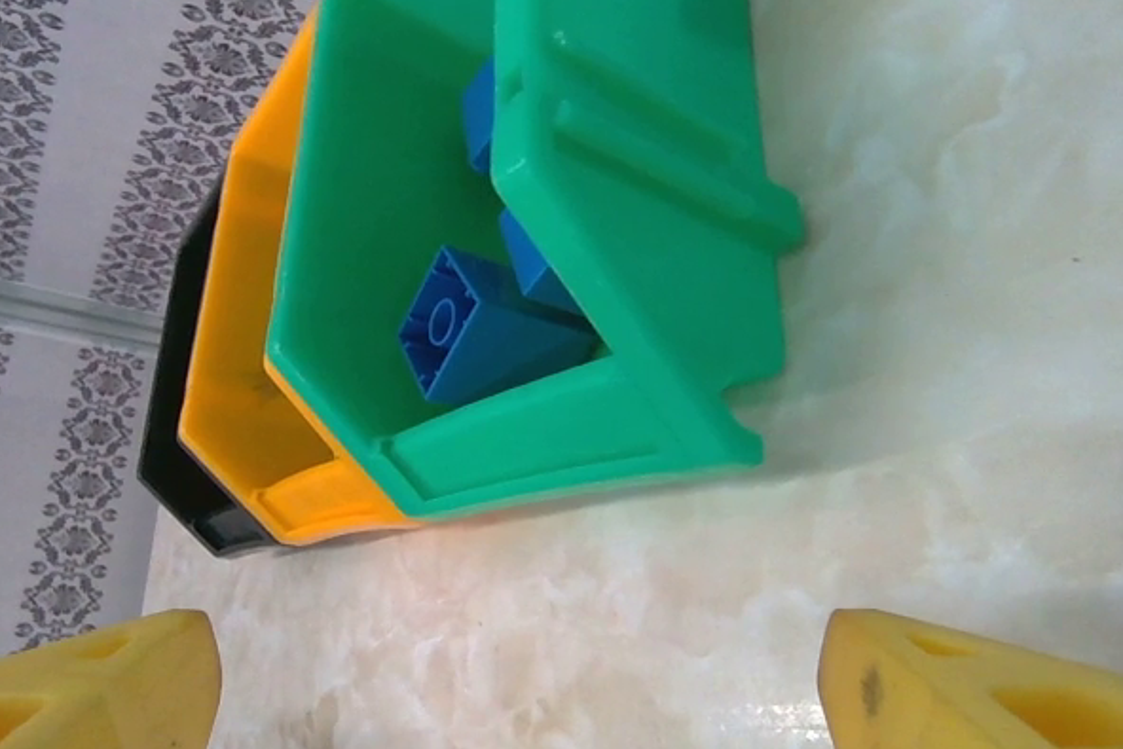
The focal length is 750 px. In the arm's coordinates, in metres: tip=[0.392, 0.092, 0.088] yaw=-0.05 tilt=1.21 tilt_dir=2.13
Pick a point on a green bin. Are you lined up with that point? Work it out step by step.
Green bin: at (630, 150)
Going straight down, the gripper lands at: (877, 661)
Offset right in the image ≈ 0.009 m (measured parallel to the ground, though from here the point appears left of the landing spot)
Offset up in the image ≈ 0.080 m
Image right, in the arm's axes = (cos(yaw), sin(yaw)) = (cos(-0.05), sin(-0.05)) = (0.999, -0.050)
Image up, in the arm's axes = (-sin(yaw), cos(yaw)) = (0.050, 0.999)
Move = offset right × image right + offset up × image up = 0.009 × (0.999, -0.050) + 0.080 × (0.050, 0.999) = (0.013, 0.079) m
Goal = tip + move = (0.392, 0.092) + (0.013, 0.079) = (0.405, 0.171) m
Length of the move = √(0.013² + 0.079²) = 0.080 m
Lined up (within 0.02 m)? 0.080 ≥ 0.02, so no
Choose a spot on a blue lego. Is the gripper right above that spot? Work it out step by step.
Blue lego: at (490, 330)
Going straight down, the gripper lands at: (877, 661)
Offset right in the image ≈ -0.061 m
Offset up in the image ≈ 0.080 m
Image right, in the arm's axes = (cos(yaw), sin(yaw)) = (cos(-0.05), sin(-0.05)) = (0.999, -0.050)
Image up, in the arm's axes = (-sin(yaw), cos(yaw)) = (0.050, 0.999)
Move = offset right × image right + offset up × image up = -0.061 × (0.999, -0.050) + 0.080 × (0.050, 0.999) = (-0.057, 0.083) m
Goal = tip + move = (0.392, 0.092) + (-0.057, 0.083) = (0.335, 0.175) m
Length of the move = √((-0.057)² + 0.083²) = 0.101 m
Lined up (within 0.02 m)? 0.101 ≥ 0.02, so no
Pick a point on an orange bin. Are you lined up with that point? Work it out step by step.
Orange bin: at (260, 397)
Going straight down, the gripper lands at: (877, 661)
Offset right in the image ≈ -0.223 m
Offset up in the image ≈ 0.114 m
Image right, in the arm's axes = (cos(yaw), sin(yaw)) = (cos(-0.05), sin(-0.05)) = (0.999, -0.050)
Image up, in the arm's axes = (-sin(yaw), cos(yaw)) = (0.050, 0.999)
Move = offset right × image right + offset up × image up = -0.223 × (0.999, -0.050) + 0.114 × (0.050, 0.999) = (-0.217, 0.125) m
Goal = tip + move = (0.392, 0.092) + (-0.217, 0.125) = (0.175, 0.217) m
Length of the move = √((-0.217)² + 0.125²) = 0.250 m
Lined up (within 0.02 m)? 0.250 ≥ 0.02, so no
